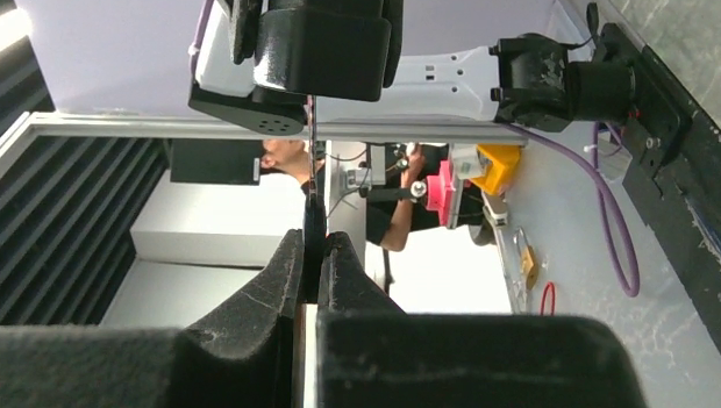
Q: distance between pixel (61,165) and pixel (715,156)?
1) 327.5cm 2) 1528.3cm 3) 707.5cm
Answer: 1
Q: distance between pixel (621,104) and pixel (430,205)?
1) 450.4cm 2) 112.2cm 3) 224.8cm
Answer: 2
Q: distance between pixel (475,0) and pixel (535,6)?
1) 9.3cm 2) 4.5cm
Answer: 1
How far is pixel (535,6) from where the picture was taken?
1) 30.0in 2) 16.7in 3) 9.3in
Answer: 1
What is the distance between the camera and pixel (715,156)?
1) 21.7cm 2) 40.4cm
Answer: 2
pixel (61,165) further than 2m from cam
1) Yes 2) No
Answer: 1
